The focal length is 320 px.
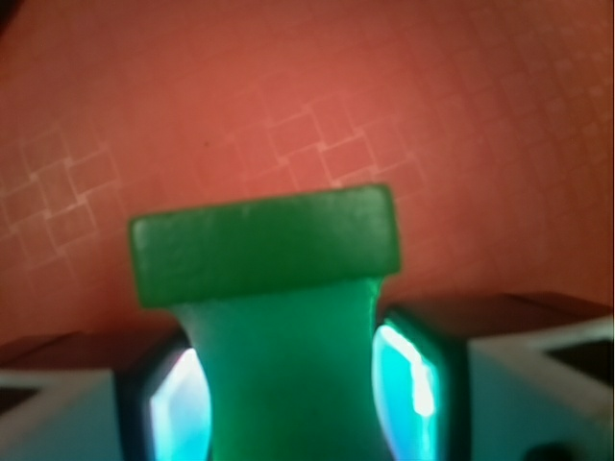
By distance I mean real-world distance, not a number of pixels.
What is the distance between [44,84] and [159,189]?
0.04 meters

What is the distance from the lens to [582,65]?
70mm

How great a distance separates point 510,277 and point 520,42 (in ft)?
0.18

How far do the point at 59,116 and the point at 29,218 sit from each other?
2.2cm

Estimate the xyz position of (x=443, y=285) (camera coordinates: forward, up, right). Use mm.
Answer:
(68, -11, 33)

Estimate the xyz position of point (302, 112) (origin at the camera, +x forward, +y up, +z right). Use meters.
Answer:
(0.066, 0.026, 0.002)

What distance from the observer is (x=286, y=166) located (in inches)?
2.60

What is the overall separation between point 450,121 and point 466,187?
1.5cm

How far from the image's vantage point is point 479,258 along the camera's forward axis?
0.223 feet

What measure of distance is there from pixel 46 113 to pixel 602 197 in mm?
129

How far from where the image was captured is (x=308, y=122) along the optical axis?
0.218 ft

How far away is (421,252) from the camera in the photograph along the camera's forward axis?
0.07m

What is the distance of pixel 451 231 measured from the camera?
68mm

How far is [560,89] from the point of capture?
70 mm

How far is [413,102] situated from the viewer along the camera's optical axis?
6.8 centimetres

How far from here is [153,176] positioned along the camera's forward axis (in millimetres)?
65

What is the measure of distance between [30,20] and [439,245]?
0.344 ft

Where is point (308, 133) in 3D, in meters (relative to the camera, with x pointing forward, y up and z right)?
(0.066, 0.021, 0.004)
